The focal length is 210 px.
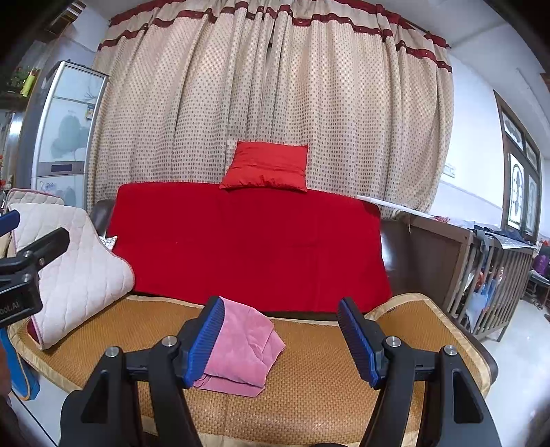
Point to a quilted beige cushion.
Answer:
[72,272]

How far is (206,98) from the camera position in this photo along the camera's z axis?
3.012 feet

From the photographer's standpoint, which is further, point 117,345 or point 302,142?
point 302,142

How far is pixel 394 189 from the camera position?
107.7cm

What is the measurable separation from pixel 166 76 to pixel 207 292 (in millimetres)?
1236

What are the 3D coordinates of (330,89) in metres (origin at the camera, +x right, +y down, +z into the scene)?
(0.288, -0.866, 0.950)

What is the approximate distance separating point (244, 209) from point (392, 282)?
2.398 feet

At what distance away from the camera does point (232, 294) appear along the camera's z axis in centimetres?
77.5

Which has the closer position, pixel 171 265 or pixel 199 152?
pixel 171 265

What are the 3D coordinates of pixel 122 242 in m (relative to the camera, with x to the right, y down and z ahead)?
(-0.728, 0.004, 0.788)

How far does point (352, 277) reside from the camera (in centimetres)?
81.9

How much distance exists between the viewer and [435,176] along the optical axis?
1.038m

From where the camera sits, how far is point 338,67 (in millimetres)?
867

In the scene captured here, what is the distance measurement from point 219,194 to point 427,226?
39.78 inches

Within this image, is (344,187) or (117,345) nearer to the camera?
(117,345)

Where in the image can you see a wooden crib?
(488, 272)

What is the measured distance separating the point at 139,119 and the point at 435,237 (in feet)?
5.597

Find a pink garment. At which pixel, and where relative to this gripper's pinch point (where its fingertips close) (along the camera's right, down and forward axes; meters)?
(241, 347), offset (-0.086, 0.199, 0.294)

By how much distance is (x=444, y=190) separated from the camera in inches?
46.41

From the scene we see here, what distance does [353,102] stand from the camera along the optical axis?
942 millimetres
